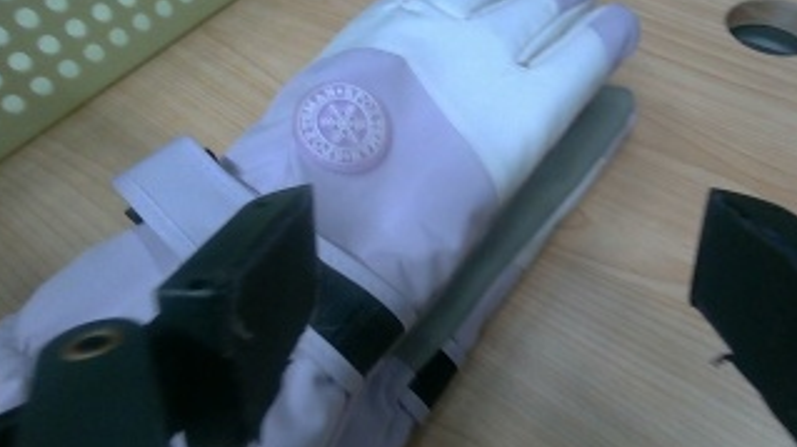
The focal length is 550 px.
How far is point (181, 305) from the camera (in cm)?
6.4
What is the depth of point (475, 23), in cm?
18.9
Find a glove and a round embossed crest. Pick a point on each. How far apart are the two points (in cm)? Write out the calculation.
Glove: pixel (418, 121), depth ≈ 17.3 cm
Round embossed crest: pixel (343, 126), depth ≈ 16.7 cm
Difference across the image ≈ 2.3 cm
Depth difference = 17.3 − 16.7 = 0.6 cm
Straight-line distance = √(difference across the image² + depth difference²) = √(2.3² + 0.6²) = 2.4 cm
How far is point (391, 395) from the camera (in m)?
0.163
